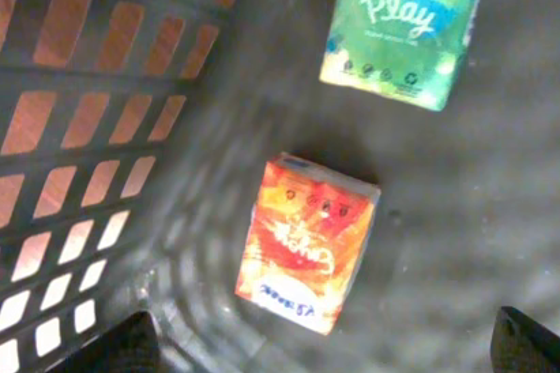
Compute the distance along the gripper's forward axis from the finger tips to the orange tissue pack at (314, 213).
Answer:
Something like 9.9 cm.
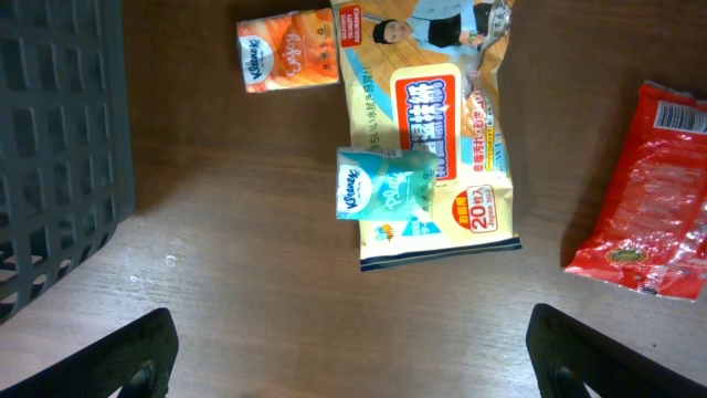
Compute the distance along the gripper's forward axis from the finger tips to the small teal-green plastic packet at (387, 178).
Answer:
Something like 17.0 cm.
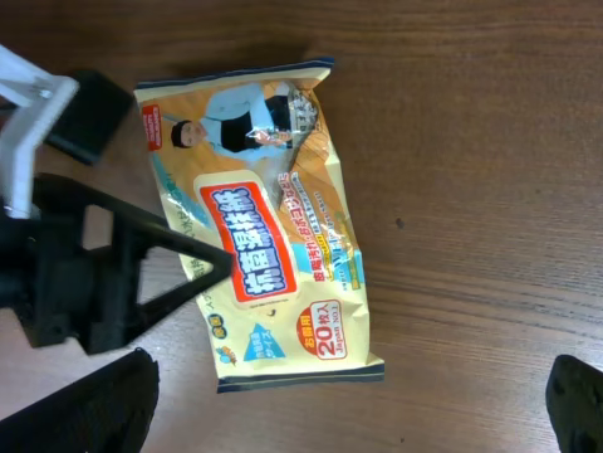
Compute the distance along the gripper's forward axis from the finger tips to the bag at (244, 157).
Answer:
Something like 17.1 cm.
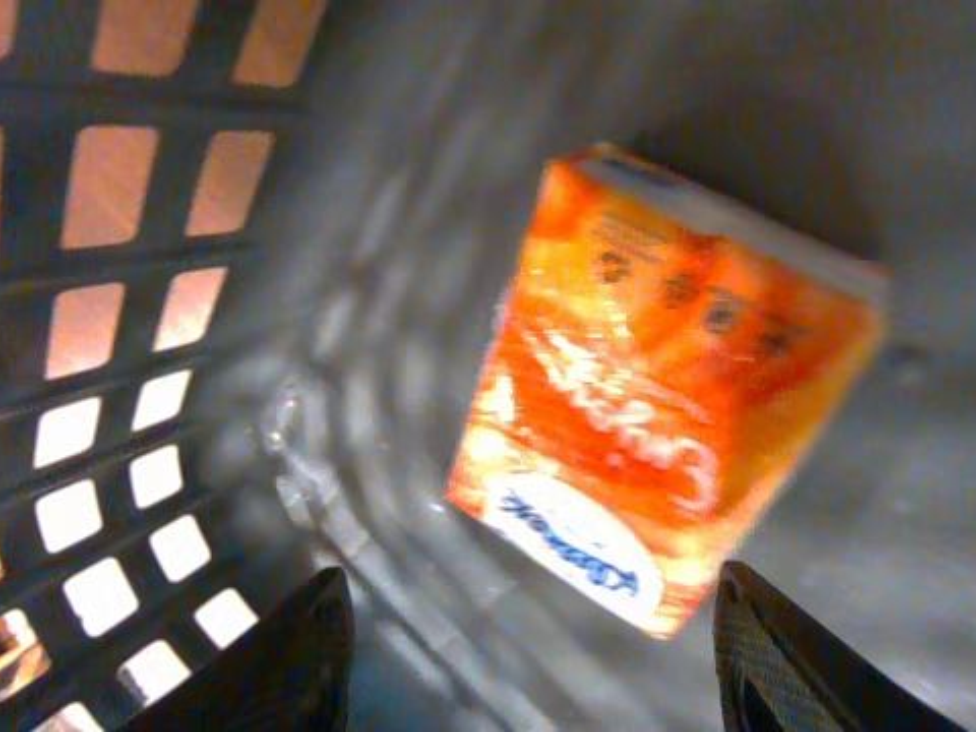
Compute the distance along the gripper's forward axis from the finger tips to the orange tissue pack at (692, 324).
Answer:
Something like 1.7 cm.
